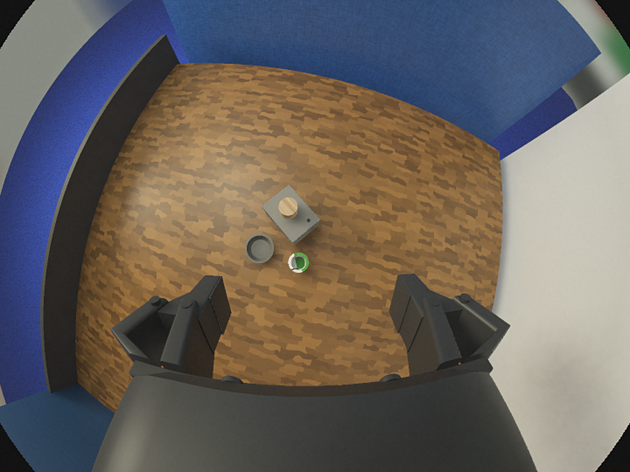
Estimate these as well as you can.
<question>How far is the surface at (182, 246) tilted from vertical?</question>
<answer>90°</answer>
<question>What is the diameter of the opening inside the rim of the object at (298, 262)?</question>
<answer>2.5cm</answer>
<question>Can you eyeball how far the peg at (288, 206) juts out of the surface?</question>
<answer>2.3cm</answer>
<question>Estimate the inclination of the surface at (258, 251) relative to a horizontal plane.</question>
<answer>0°</answer>
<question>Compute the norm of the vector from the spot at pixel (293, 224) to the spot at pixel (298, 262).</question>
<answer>7.1cm</answer>
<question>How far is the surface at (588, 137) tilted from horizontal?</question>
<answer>90°</answer>
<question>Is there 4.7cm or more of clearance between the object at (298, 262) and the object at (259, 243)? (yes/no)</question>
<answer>no</answer>
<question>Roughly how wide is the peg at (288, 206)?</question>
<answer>2.8cm</answer>
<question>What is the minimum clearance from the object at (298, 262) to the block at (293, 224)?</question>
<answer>1.5cm</answer>
